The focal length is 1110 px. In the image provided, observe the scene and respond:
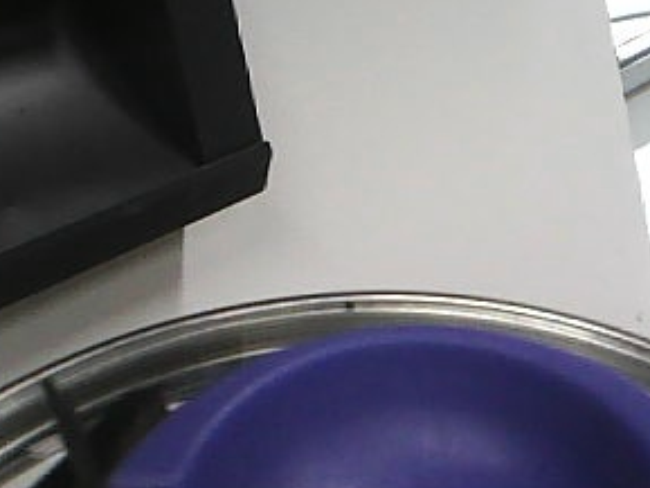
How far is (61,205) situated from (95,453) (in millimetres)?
353

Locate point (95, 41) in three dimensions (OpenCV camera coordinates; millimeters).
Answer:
(-96, -85, 472)

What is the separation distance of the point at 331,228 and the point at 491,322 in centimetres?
43.7

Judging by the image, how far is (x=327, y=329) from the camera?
0.187 m

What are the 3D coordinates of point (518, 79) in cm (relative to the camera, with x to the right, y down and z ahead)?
(12.5, -10.6, 70.5)

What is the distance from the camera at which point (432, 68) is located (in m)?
0.652

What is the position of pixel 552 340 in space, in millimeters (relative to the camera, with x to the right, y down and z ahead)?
(36, 15, 173)

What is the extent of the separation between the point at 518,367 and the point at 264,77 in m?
0.471

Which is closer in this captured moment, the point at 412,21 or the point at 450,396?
the point at 450,396

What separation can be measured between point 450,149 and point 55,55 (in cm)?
27.5

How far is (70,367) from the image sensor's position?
0.181 m

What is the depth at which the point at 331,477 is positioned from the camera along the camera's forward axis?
0.356ft

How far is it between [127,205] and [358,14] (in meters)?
0.215

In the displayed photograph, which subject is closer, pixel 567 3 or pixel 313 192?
pixel 313 192

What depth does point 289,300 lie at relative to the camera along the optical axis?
0.195m

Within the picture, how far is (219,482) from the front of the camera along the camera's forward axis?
0.104m

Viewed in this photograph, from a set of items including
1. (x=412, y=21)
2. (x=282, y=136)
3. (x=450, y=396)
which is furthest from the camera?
(x=412, y=21)

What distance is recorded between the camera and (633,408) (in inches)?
4.19

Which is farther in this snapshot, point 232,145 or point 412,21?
point 412,21

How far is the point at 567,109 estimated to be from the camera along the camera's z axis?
29.30 inches

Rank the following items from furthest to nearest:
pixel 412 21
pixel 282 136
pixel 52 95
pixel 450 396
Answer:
pixel 412 21 > pixel 282 136 > pixel 52 95 > pixel 450 396

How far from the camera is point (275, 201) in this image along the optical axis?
583 mm

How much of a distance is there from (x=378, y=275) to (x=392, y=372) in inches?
20.72
